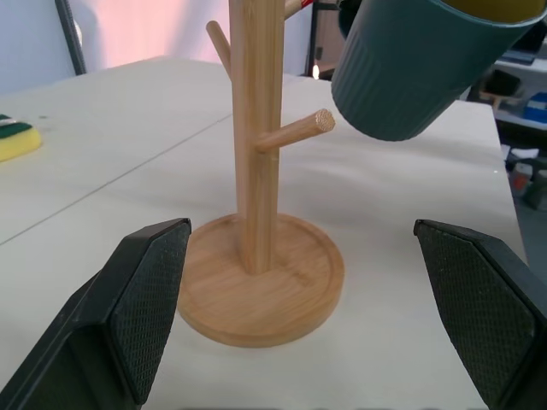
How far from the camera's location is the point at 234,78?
0.165m

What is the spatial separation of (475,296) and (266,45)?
129mm

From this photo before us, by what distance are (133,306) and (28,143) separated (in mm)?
408

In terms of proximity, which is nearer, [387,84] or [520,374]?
[520,374]

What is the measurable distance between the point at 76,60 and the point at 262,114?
104.8 centimetres

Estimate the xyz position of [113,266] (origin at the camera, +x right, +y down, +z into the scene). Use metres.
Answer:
(-0.033, 0.012, 0.068)

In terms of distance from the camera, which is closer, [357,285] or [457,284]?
[457,284]

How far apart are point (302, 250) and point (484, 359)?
0.586 feet

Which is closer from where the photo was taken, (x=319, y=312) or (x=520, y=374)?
(x=520, y=374)

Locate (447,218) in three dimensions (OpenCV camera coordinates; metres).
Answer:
(0.159, 0.011, 0.308)

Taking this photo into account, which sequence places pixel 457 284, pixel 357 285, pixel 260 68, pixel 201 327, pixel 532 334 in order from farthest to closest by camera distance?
pixel 357 285 → pixel 201 327 → pixel 260 68 → pixel 457 284 → pixel 532 334

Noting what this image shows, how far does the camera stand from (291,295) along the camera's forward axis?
0.696ft

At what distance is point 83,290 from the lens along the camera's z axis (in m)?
0.064

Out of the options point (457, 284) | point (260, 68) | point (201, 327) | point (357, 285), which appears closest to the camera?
point (457, 284)

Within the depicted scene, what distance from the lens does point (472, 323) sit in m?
0.074

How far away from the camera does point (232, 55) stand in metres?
0.159

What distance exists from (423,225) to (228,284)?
0.145 meters

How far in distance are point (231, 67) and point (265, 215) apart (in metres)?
0.084

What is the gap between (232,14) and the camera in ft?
0.480

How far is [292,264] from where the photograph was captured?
0.235 meters

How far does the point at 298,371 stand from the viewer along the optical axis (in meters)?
0.179

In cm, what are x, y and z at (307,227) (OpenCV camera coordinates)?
(2.6, 1.7, 26.7)

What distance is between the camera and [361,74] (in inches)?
7.20
